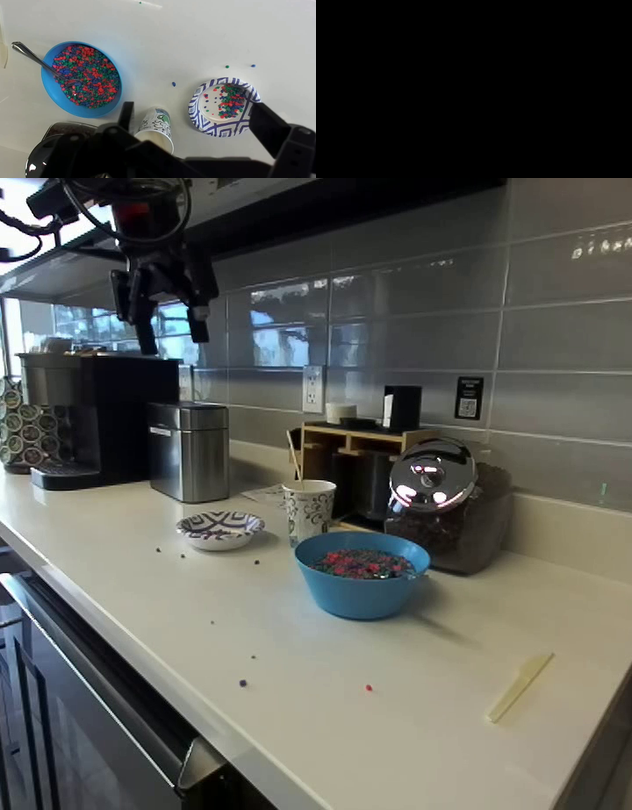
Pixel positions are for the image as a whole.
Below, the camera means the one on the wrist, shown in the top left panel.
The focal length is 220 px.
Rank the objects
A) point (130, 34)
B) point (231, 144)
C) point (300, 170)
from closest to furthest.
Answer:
point (300, 170) < point (130, 34) < point (231, 144)

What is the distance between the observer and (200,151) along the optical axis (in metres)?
0.584

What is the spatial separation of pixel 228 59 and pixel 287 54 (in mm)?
111

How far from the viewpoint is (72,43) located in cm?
41.8

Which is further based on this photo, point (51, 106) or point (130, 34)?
point (51, 106)

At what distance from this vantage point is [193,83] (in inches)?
19.30

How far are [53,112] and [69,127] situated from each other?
9.0 cm

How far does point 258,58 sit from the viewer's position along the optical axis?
0.450 m

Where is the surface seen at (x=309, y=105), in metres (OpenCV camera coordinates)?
(0.332, 0.038, 0.487)

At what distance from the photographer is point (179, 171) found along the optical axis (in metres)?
0.077

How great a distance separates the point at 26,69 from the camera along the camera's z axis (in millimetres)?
523

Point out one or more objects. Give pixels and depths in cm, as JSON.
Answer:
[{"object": "metal spoon", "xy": [28, 53], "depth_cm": 41.1}, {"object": "bowl", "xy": [56, 90], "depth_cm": 48.4}, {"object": "plate", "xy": [221, 131], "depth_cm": 50.6}]

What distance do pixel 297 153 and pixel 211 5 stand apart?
373 mm

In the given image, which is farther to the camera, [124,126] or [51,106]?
[51,106]

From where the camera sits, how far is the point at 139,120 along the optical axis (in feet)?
1.830

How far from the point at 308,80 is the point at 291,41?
3.89 inches

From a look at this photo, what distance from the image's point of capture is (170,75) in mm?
488

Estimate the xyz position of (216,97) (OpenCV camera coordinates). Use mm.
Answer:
(133, 20, 497)
